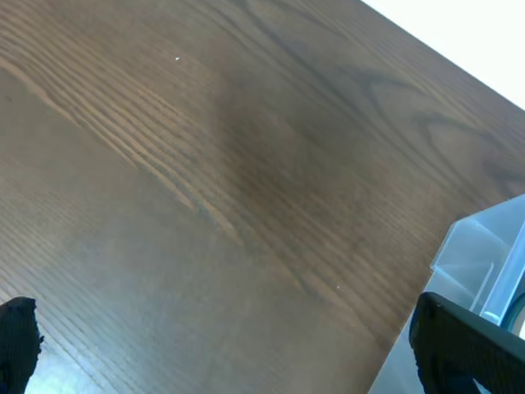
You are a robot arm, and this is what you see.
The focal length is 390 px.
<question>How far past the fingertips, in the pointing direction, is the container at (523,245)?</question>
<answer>Still 16.7 cm.</answer>
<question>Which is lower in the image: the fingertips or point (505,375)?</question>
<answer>Point (505,375) is lower in the image.</answer>
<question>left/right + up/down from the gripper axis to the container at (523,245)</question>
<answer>The gripper should go 22.9 cm right and 10.0 cm down.</answer>
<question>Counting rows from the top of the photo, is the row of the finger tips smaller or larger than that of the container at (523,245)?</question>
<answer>The row number is larger for the finger tips.</answer>
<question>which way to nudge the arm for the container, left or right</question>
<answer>Right, judging by the image.</answer>
